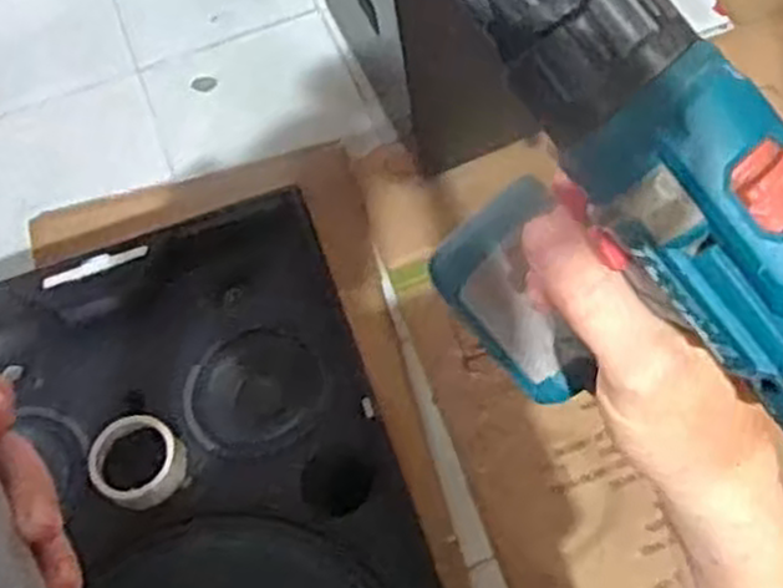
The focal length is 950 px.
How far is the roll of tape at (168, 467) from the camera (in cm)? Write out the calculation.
Edge pixels: (87, 463), (188, 463)
Actual span ~ 11.0 cm
Span in the image = 188 - 87 = 101 px
Depth = focal length * actual span / span in the image = 950 * 11.0 / 101 = 103.5 cm
